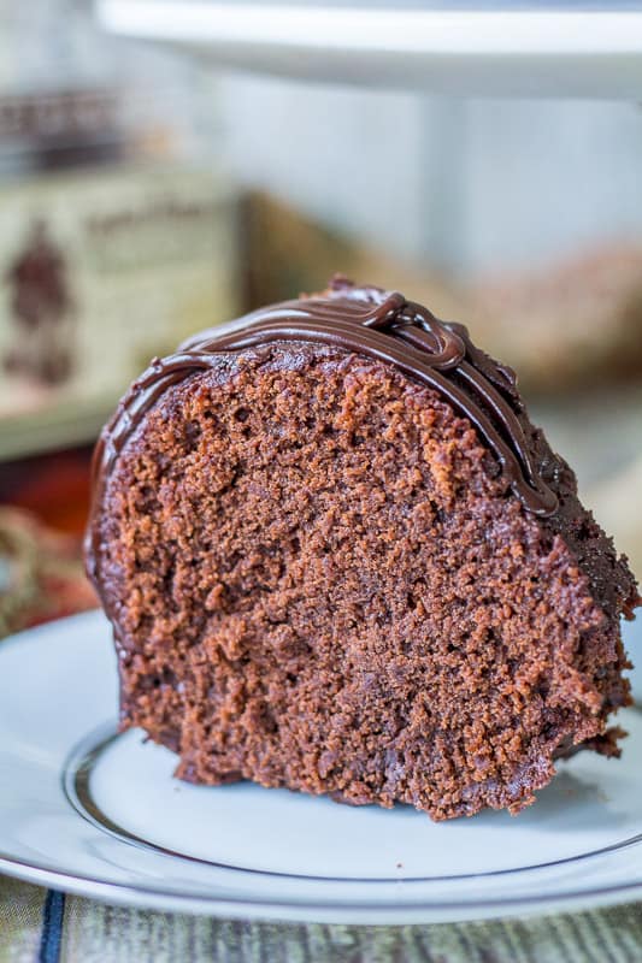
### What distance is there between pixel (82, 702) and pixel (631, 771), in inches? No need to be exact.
4 in.

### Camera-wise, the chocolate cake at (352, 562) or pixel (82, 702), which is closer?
The chocolate cake at (352, 562).

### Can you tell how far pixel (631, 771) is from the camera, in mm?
346 mm.

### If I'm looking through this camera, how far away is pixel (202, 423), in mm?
331 mm.

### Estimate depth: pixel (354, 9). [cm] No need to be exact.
33 cm.

